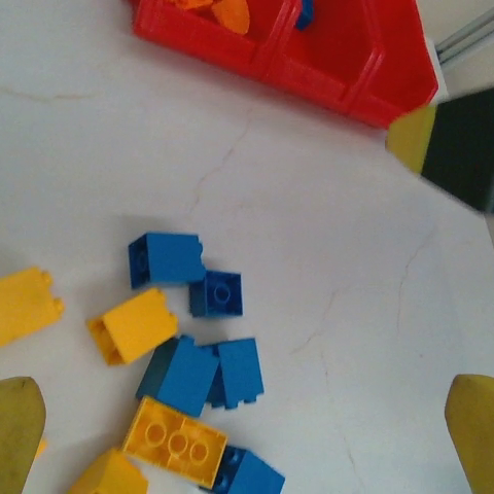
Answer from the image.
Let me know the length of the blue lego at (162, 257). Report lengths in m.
I'd put the blue lego at (162, 257) at 0.048 m.
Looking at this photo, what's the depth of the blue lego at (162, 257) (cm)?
Looks like 25.6 cm.
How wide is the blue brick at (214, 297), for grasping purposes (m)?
Best guess: 0.037 m.
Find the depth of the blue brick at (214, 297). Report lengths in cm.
I'd estimate 28.3 cm.
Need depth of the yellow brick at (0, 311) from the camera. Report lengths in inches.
Estimated at 7.7 in.
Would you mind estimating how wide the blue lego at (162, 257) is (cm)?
About 3.2 cm across.
